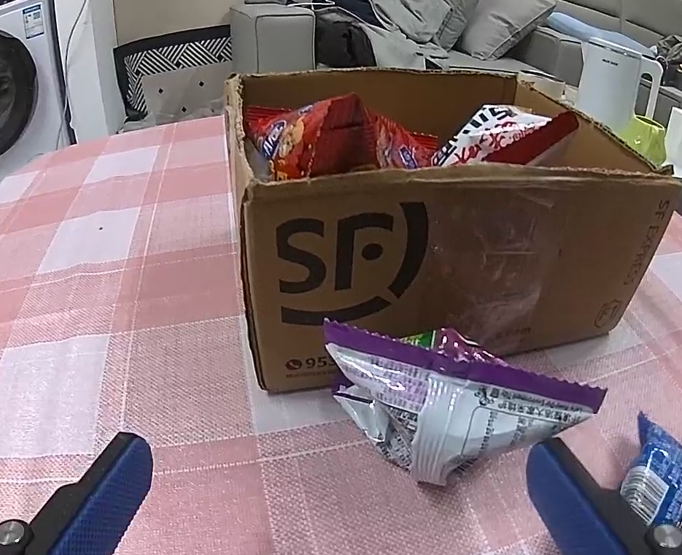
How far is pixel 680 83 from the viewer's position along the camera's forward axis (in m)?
1.159

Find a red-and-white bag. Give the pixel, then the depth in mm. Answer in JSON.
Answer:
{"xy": [497, 135], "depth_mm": 210}

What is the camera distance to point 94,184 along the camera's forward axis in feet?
1.350

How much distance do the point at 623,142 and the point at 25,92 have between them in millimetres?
1659

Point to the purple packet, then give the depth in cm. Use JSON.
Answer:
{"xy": [453, 404], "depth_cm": 14.2}

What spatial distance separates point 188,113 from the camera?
77.15 inches

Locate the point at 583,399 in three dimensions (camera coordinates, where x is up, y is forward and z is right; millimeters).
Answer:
(-41, 135, 84)

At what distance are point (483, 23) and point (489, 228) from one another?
1977 millimetres

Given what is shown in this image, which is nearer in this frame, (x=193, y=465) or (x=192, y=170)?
(x=193, y=465)

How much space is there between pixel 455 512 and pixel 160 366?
6.41 inches

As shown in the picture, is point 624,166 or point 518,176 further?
point 624,166

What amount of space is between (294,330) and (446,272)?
6.7 cm

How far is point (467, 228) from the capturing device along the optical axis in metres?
0.164

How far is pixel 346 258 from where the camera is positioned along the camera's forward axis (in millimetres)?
166

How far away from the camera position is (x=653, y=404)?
190mm

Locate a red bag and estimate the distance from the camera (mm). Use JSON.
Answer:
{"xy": [329, 141], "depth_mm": 151}

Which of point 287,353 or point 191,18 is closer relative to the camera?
point 287,353

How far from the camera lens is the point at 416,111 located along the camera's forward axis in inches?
11.49

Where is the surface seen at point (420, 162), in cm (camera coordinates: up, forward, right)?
(5.6, 21.2, 3.8)

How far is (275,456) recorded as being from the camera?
0.592 ft
